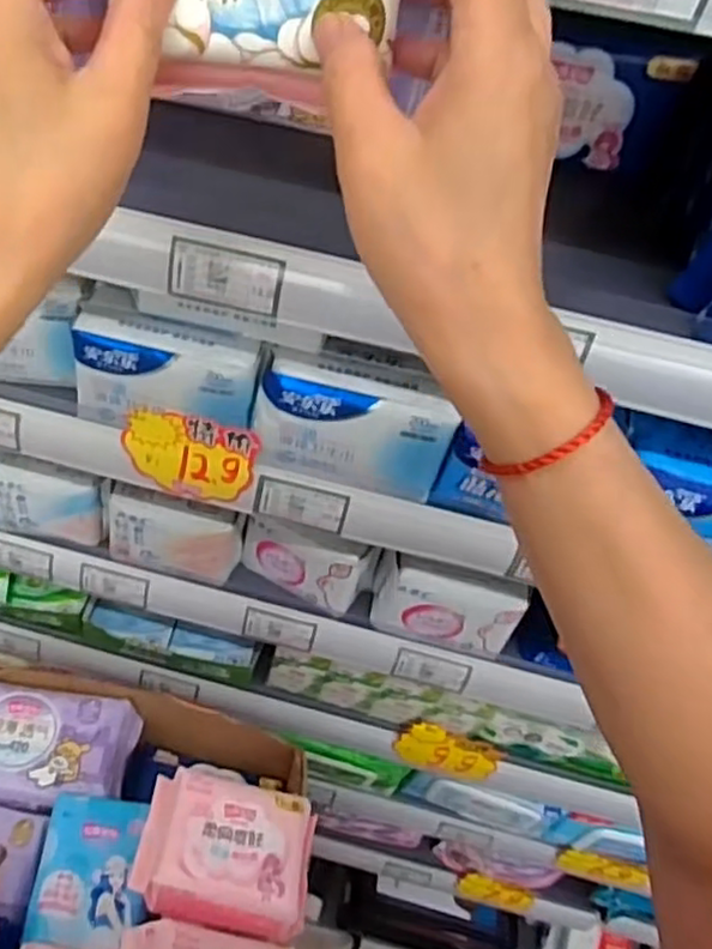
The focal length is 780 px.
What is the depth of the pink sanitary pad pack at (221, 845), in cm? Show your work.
Endpoints: (142, 831), (309, 869)
Physical size ≈ 12.5 cm
Size in pixels = √((309 - 142)² + (869 - 831)²) = 171 px
Depth = focal length · physical size / size in pixels = 780 · 12.5 / 171 = 57.0 cm
